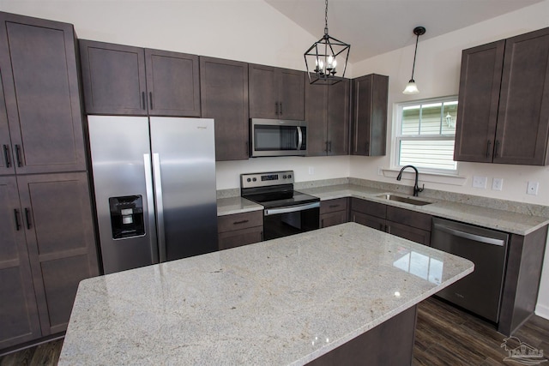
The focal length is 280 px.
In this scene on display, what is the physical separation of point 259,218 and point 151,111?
139 centimetres

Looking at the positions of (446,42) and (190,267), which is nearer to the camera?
(190,267)

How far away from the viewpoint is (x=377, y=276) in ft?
4.13

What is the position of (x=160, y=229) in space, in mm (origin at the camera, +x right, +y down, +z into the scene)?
(-936, 381, 2273)

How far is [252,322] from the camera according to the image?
942 mm

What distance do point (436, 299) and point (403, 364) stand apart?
1.50 m

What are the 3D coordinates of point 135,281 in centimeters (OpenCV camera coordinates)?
(-61, 44, 122)

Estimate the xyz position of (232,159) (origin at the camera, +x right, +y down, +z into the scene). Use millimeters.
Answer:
(-439, -248, 2854)

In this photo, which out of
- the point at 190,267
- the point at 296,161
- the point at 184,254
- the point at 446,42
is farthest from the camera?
the point at 296,161

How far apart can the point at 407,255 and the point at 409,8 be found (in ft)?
8.05

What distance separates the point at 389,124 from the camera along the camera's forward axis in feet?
11.7

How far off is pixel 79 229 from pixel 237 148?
1.52 m

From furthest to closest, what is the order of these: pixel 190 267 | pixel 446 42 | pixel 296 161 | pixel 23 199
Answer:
1. pixel 296 161
2. pixel 446 42
3. pixel 23 199
4. pixel 190 267

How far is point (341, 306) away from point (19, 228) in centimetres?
222

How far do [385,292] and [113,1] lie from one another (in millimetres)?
3126

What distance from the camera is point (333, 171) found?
160 inches

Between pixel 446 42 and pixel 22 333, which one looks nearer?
pixel 22 333

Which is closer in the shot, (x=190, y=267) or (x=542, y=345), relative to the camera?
(x=190, y=267)

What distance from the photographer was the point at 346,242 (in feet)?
5.52

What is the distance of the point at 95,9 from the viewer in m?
2.43

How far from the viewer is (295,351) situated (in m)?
0.82

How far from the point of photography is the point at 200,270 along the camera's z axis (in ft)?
4.38

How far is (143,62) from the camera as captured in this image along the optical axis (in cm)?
232
